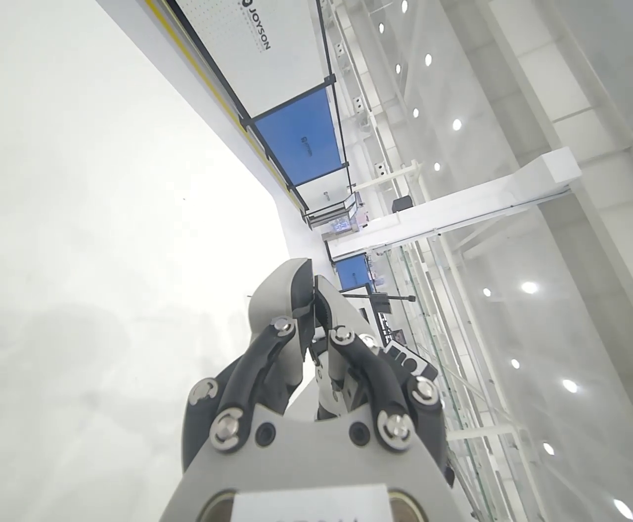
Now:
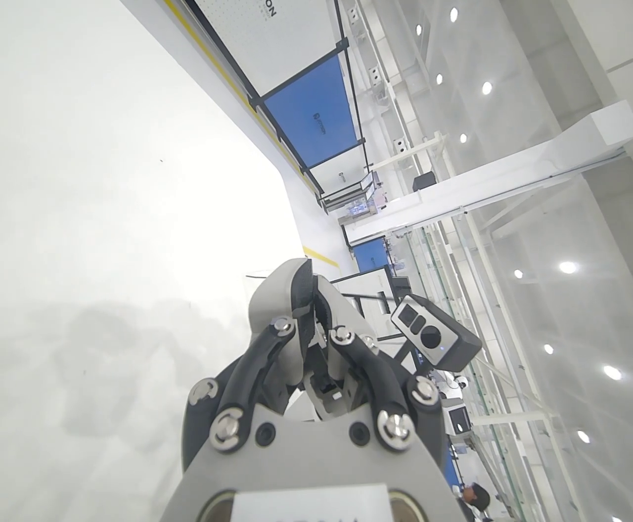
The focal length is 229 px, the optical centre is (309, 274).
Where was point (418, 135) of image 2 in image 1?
[397, 161]
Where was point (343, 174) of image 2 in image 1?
[328, 193]
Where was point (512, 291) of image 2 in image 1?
[481, 309]
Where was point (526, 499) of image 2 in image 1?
[499, 514]
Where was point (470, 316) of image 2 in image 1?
[445, 332]
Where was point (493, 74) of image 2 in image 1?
[462, 113]
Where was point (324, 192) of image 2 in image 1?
[309, 208]
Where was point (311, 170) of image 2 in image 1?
[297, 188]
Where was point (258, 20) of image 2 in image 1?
[253, 51]
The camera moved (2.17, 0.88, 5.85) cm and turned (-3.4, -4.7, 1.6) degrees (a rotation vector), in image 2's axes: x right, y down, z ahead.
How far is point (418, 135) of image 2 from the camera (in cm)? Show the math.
In image 1: (397, 161)
Lens distortion: small
Without the rotation = (397, 161) rotated by (3.4, 4.7, -1.6) degrees = (419, 136)
Shift in x = 419 - 418 = 1 px, too small to triangulate
Depth ≈ 401.2 cm
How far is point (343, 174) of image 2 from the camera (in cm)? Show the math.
In image 1: (328, 193)
Lens distortion: small
Without the rotation = (328, 193) rotated by (3.4, 4.7, -1.6) degrees = (345, 176)
Shift in x = 345 - 343 = 2 px, too small to triangulate
Depth ≈ 360.5 cm
